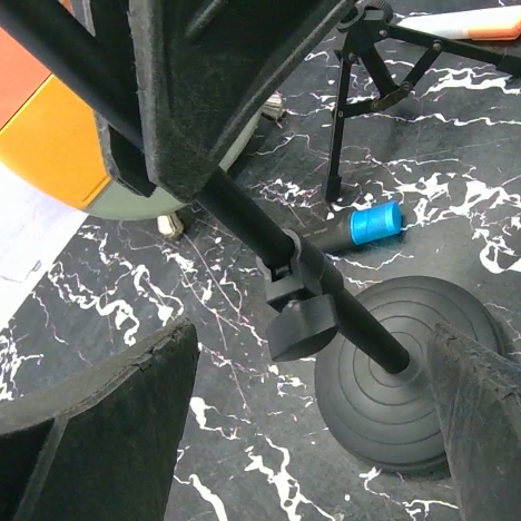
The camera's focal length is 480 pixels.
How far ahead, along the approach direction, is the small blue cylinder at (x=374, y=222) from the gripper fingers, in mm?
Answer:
157
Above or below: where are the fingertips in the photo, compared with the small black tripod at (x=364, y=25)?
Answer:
below
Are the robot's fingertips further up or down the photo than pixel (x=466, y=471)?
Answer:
up
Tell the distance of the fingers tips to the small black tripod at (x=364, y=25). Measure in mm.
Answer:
261
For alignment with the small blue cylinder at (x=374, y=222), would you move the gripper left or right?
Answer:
right
